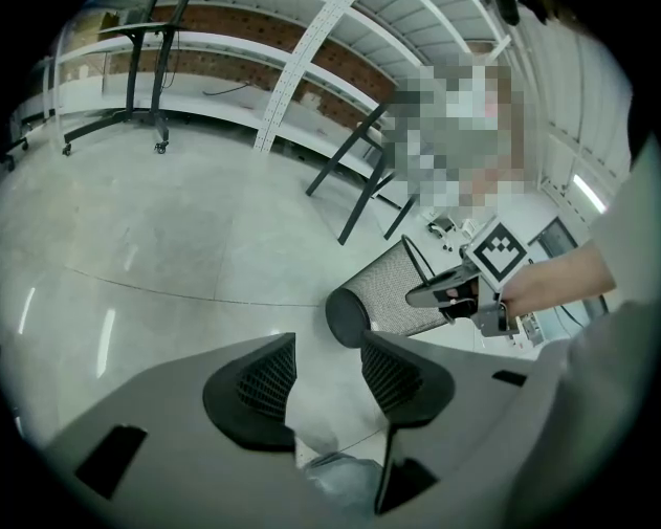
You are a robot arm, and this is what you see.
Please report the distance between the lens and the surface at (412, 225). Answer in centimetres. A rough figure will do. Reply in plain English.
From the viewpoint of this photo, the surface at (412, 225) is 157 cm away.

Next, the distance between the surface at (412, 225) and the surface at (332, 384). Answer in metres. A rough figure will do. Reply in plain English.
The estimated distance from the surface at (332, 384) to the surface at (412, 225) is 1.67 m.

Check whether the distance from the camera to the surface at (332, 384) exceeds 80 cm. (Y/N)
N

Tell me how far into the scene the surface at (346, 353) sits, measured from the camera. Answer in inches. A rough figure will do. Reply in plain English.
Measured from the camera, the surface at (346, 353) is 16 in away.

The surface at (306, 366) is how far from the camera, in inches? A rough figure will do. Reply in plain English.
The surface at (306, 366) appears at a camera distance of 14 in.

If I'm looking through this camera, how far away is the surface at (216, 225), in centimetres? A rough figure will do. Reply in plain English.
In this image, the depth of the surface at (216, 225) is roughly 42 cm.

